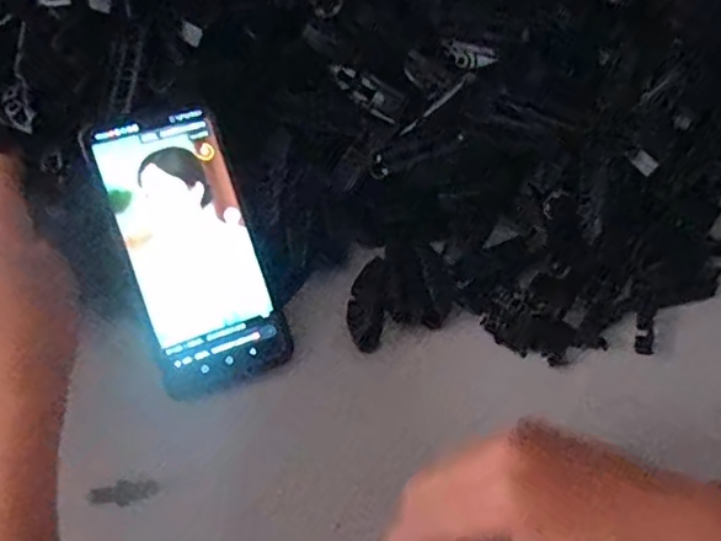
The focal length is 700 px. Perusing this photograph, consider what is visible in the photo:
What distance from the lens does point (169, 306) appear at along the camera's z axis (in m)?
0.418

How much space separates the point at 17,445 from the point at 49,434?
0.015 metres

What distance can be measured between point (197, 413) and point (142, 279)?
8.6 centimetres

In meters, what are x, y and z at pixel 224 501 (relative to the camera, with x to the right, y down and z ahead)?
(-0.078, 0.132, 0.398)

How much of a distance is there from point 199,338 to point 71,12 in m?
0.216

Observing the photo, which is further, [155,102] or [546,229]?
[546,229]

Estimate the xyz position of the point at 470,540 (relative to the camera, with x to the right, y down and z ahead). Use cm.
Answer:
(4.7, 11.5, 29.8)

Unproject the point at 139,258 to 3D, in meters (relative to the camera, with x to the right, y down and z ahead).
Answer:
(-0.131, -0.007, 0.414)

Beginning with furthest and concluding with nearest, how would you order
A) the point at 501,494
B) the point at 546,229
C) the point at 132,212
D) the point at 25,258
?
1. the point at 546,229
2. the point at 132,212
3. the point at 25,258
4. the point at 501,494

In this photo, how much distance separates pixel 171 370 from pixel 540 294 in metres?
0.242

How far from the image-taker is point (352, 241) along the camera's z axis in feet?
1.566

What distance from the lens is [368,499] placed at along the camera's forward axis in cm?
41.1

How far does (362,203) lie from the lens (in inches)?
19.05

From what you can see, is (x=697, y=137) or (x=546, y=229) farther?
(x=697, y=137)

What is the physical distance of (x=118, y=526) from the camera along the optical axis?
1.215 feet

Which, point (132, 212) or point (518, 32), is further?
point (518, 32)

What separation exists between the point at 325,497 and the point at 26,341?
0.615 feet

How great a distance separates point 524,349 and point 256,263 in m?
0.182

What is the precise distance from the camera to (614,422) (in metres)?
0.436

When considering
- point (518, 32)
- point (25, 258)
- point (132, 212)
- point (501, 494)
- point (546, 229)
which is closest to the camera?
point (501, 494)

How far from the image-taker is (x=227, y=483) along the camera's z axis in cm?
40.2

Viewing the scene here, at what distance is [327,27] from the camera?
0.482 metres

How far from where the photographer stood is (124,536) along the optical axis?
14.54 inches
